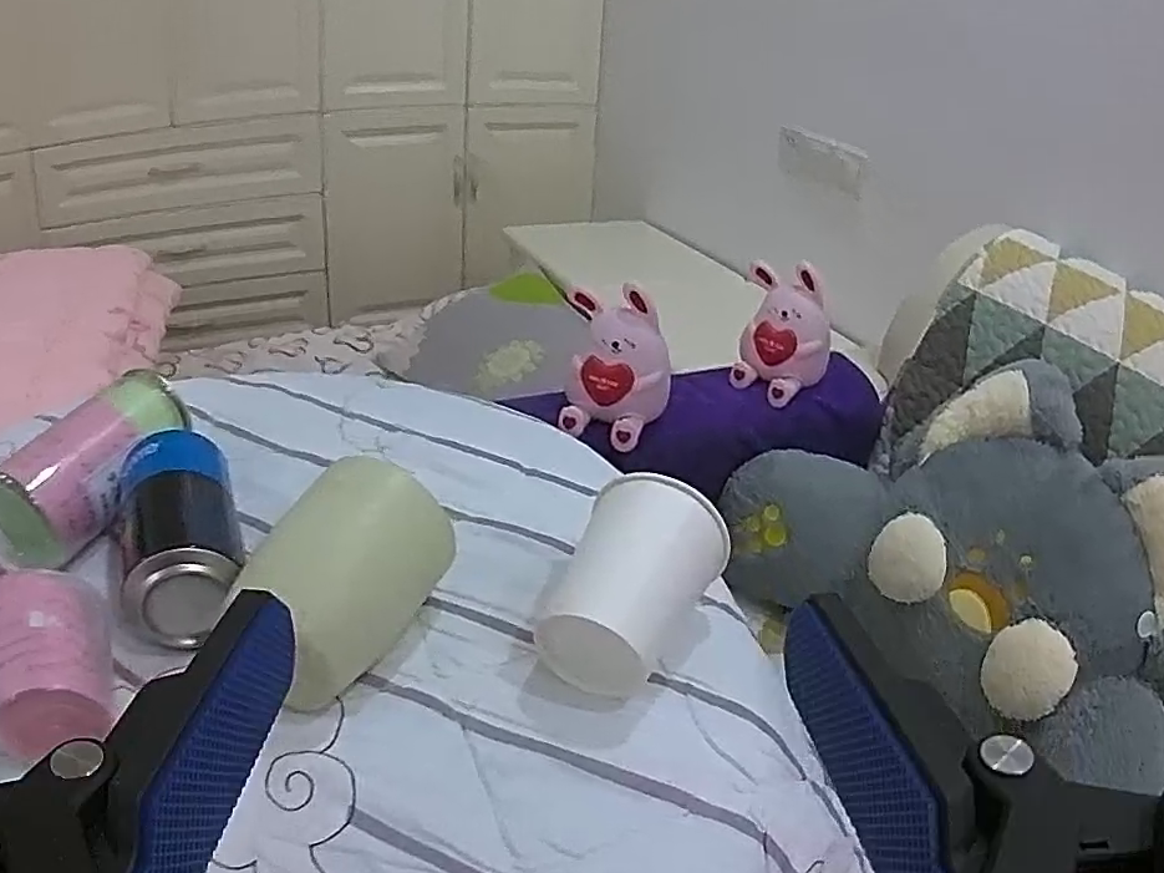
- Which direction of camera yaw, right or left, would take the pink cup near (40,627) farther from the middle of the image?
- right
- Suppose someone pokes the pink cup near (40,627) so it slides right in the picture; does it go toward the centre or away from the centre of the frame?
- toward the centre
